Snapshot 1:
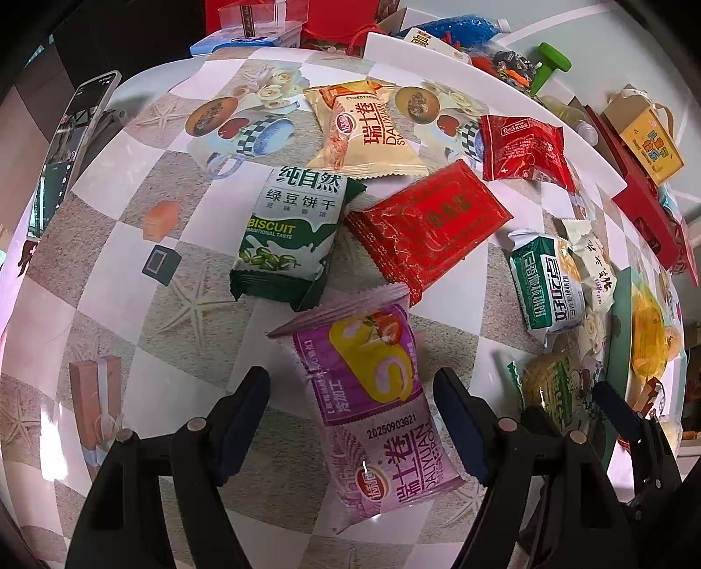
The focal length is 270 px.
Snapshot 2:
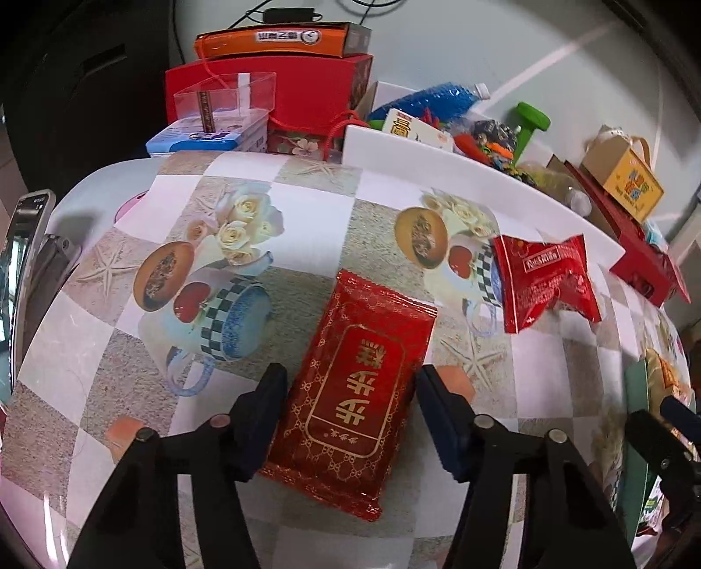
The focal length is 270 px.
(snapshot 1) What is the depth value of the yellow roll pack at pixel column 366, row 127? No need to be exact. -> Approx. 12 cm.
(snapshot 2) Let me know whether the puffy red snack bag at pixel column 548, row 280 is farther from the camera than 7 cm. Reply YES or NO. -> YES.
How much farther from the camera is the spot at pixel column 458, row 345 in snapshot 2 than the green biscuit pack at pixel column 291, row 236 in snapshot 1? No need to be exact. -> 3 cm.
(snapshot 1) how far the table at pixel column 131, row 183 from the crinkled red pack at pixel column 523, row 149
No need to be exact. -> Approx. 29 cm.
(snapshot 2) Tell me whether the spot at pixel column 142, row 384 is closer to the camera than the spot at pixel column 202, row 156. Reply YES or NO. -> YES.
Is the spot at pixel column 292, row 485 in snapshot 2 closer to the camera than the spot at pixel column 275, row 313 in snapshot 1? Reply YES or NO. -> YES.
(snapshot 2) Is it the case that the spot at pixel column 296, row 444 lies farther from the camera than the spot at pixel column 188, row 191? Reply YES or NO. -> NO.
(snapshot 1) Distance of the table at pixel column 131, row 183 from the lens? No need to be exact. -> Approx. 13 cm.
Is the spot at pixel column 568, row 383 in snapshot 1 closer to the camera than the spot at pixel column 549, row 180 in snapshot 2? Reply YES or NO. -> YES.
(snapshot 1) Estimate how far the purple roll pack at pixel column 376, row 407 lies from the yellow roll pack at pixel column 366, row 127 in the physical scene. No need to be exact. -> Approx. 13 cm.
